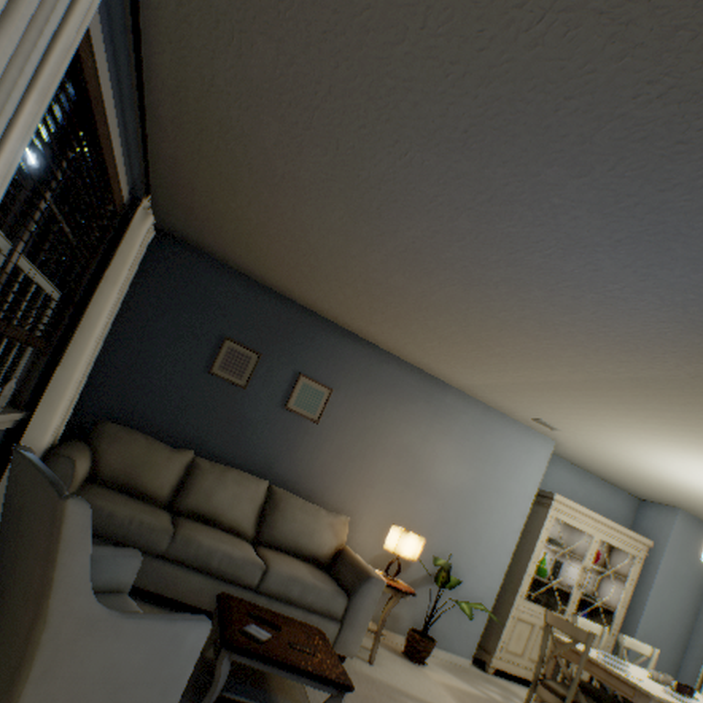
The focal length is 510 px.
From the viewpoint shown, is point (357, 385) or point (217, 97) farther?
point (357, 385)

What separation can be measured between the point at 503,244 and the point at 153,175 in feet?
7.33

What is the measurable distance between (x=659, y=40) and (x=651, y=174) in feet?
1.54

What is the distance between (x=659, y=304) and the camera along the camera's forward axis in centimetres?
239

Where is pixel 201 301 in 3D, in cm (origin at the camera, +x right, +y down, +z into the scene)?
(-129, -41, 432)

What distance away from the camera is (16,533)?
5.18 ft

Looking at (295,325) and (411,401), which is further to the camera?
(411,401)

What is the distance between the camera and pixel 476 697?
411cm

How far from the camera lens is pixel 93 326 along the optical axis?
311 centimetres

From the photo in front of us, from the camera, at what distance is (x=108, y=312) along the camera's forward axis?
3.18m

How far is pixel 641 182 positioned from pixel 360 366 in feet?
10.5

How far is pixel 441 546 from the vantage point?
4.92 meters

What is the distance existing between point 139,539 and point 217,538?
0.53 m

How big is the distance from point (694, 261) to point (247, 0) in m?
1.82

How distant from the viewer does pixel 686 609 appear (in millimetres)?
5976

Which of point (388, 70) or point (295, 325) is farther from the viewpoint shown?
point (295, 325)

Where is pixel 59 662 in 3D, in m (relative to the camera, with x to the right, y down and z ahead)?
(-0.87, 0.92, 1.36)

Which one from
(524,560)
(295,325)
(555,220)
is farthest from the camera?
(524,560)

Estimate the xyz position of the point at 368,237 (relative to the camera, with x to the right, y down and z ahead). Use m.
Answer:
(0.08, -0.61, 2.91)

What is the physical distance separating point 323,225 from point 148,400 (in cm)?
218

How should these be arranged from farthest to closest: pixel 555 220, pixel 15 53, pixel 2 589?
pixel 555 220, pixel 2 589, pixel 15 53

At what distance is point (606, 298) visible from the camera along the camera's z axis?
2513 millimetres

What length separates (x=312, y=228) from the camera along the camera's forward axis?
3088mm
